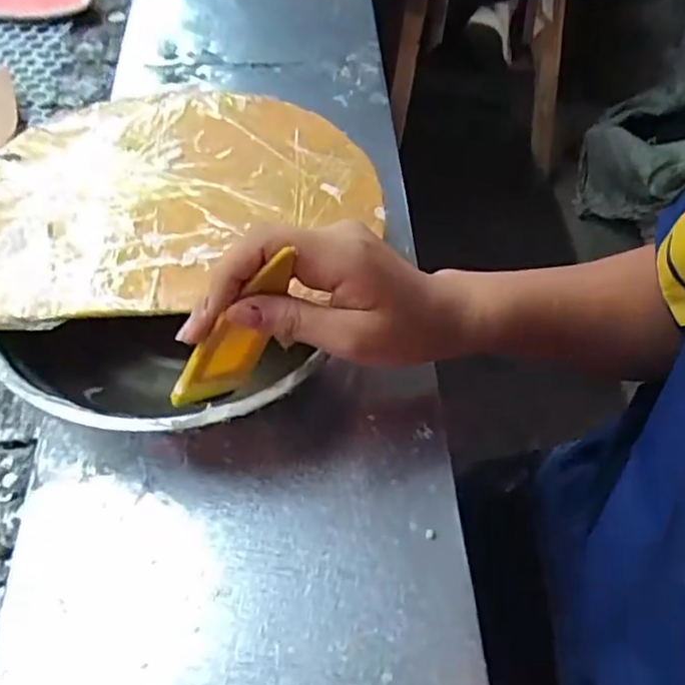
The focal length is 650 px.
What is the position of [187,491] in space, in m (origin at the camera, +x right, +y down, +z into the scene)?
(-0.083, 0.082, 0.384)

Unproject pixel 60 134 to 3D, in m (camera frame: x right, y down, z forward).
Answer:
(-0.181, -0.137, 0.450)

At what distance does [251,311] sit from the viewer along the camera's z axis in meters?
0.301

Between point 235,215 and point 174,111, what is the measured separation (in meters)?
0.106

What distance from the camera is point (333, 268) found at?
29.1cm

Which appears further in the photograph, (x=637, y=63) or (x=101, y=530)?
(x=637, y=63)

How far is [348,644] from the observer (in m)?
0.338

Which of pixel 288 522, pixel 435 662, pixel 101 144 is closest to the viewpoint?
pixel 435 662

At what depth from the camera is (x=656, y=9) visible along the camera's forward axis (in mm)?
1452

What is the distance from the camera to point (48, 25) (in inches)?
25.90

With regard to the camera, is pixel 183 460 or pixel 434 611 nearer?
pixel 434 611

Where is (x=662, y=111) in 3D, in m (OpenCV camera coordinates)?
(0.748, -0.540, 1.411)

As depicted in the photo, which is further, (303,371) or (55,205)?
(55,205)

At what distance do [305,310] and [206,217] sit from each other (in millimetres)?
134

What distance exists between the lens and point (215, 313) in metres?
0.304

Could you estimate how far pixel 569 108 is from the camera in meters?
1.650

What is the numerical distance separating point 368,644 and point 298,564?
0.178 ft

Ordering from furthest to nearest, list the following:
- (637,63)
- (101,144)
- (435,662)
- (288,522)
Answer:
(637,63) → (101,144) → (288,522) → (435,662)

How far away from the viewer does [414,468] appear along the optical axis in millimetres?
392

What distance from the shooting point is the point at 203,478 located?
0.387 meters

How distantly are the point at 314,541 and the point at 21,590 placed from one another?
0.484 feet

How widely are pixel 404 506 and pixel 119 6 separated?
0.600 metres

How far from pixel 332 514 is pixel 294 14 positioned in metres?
0.481
